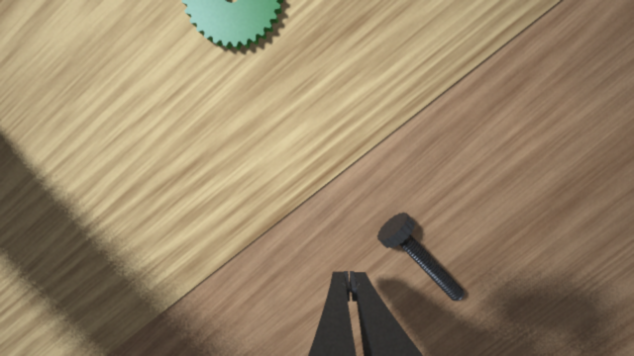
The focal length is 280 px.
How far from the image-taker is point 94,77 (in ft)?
0.580

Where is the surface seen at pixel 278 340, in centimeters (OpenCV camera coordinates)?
(-2.7, 11.6, 20.2)

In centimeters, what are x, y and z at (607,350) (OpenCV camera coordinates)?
(19.8, 11.8, 19.4)

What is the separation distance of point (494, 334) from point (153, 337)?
0.242 m

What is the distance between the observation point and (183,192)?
0.610 feet

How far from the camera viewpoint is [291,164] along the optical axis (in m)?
0.180

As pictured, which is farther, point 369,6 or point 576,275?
point 576,275

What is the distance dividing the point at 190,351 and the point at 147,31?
218mm

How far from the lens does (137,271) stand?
0.642 ft

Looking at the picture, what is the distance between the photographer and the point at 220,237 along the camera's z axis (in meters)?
0.190

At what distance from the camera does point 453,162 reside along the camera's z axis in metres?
0.178

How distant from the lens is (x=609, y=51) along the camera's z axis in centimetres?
16.5

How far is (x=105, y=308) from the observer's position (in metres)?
0.201

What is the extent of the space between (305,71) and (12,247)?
235mm

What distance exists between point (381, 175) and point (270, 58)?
9.9cm
